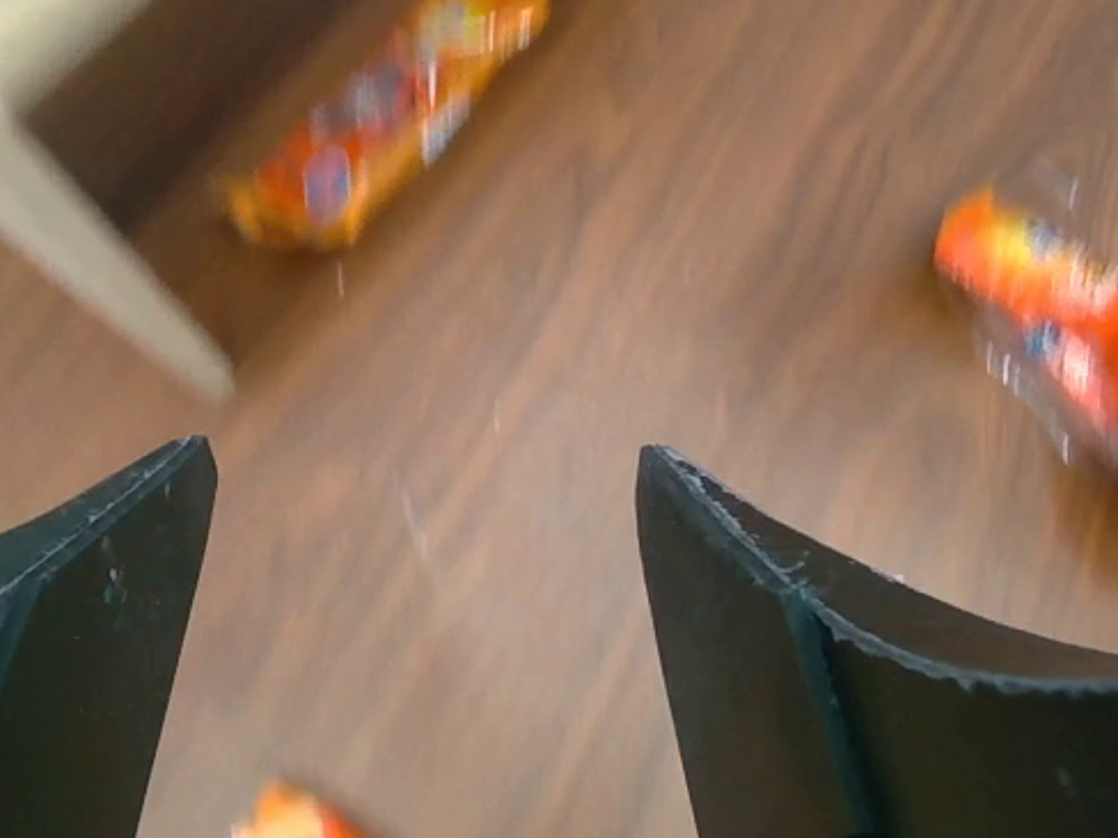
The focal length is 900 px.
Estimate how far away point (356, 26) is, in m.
0.476
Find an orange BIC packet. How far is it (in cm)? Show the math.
Location: (360, 147)
Edge pixels: (356, 74), (438, 153)
Size in pixels = √((438 - 356)² + (153 - 74)²) = 114 px
Actual size ≈ 5.4 cm
Depth = focal length × actual size / size in pixels = 900 × 5.4 / 114 = 42.6 cm
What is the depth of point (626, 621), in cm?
35.3
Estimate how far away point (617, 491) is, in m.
0.374
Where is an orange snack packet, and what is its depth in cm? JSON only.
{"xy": [296, 825], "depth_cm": 31.7}
